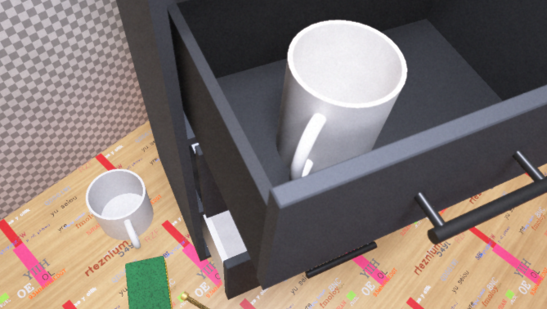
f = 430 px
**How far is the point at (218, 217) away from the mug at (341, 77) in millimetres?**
387 millimeters

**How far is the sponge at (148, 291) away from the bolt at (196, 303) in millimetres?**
73 millimeters

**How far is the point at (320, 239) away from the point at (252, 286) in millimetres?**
375 millimeters

